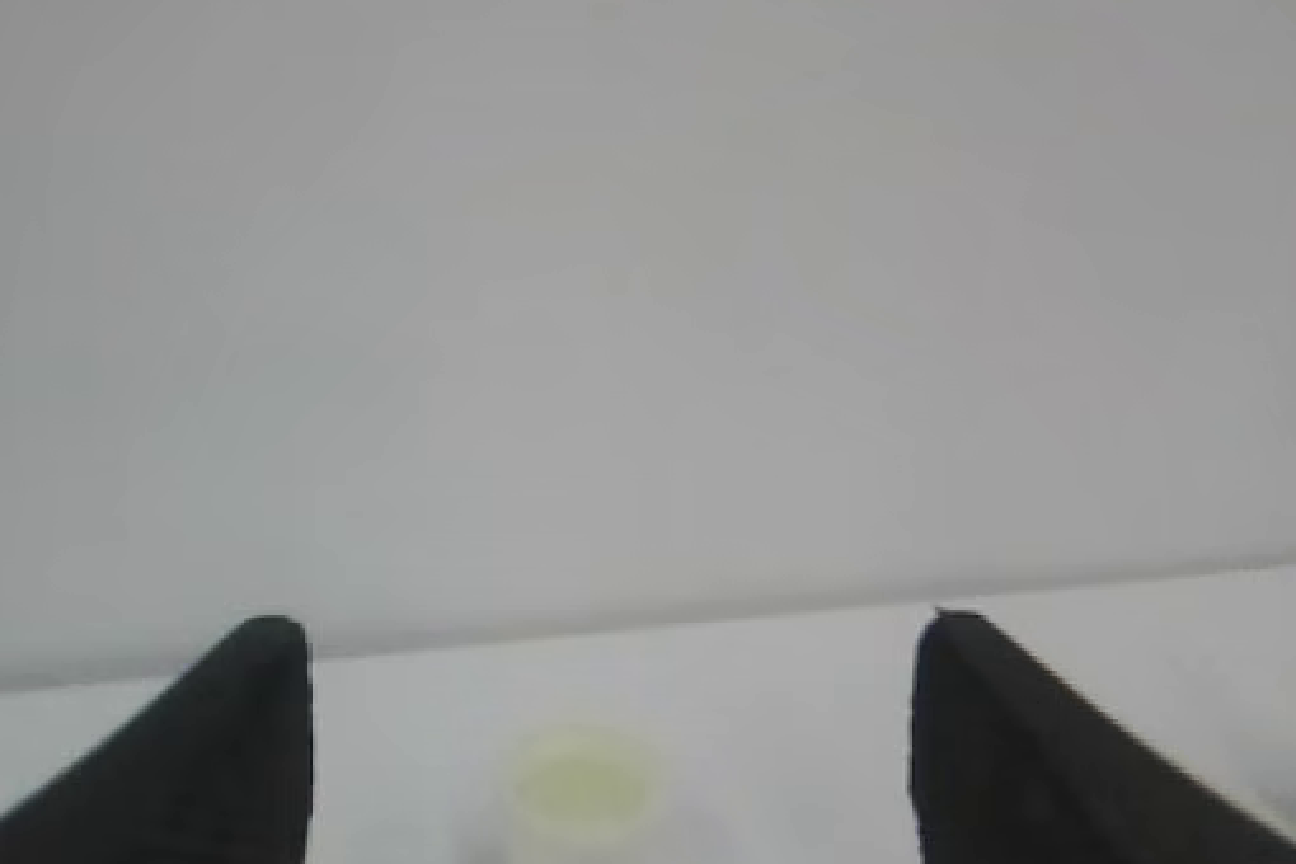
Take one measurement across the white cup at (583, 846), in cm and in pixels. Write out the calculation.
Physical size ≈ 5.6 cm
Opposite edges: (509, 846), (646, 846)
Apparent size = 646 - 509 = 137 px
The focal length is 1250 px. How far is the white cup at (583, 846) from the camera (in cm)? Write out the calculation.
Depth = focal length · physical size / apparent size = 1250 · 5.6 / 137 = 51.1 cm
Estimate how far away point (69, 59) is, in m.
0.56
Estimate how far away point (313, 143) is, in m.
0.59
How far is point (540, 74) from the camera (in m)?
0.60
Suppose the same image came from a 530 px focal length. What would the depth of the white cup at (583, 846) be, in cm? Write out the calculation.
Depth = focal length · physical size / apparent size = 530 · 5.6 / 137 = 21.7 cm
